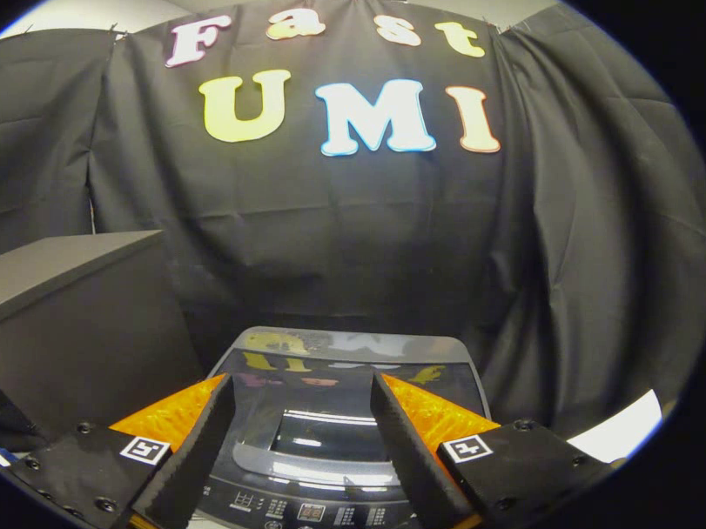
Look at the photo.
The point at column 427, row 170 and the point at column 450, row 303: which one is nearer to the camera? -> The point at column 427, row 170
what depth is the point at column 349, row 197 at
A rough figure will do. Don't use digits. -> Eighty-one centimetres
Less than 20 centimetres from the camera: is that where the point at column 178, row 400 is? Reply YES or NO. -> YES
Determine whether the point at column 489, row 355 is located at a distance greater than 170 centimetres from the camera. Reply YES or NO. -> NO
